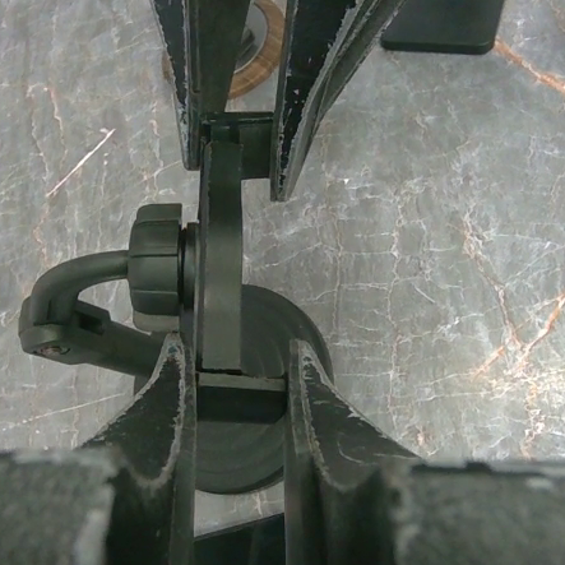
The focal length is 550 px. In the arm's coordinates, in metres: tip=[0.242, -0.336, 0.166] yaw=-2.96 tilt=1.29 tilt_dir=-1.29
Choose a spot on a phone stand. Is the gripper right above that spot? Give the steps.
Phone stand: at (220, 271)
Going straight down, the gripper lands at: (255, 353)
Offset right in the image ≈ 0.001 m
Offset up in the image ≈ 0.013 m
Image right, in the arm's axes = (cos(yaw), sin(yaw)) = (cos(-2.96), sin(-2.96)) = (-0.984, -0.181)
Image up, in the arm's axes = (-sin(yaw), cos(yaw)) = (0.181, -0.984)
Move = offset right × image right + offset up × image up = 0.001 × (-0.984, -0.181) + 0.013 × (0.181, -0.984) = (0.001, -0.013) m
Target = tip + move = (0.242, -0.336) + (0.001, -0.013) = (0.243, -0.349) m
Length of the move = √(0.001² + (-0.013)²) = 0.013 m
Lined up (within 0.02 m)? 0.013 < 0.02, so yes
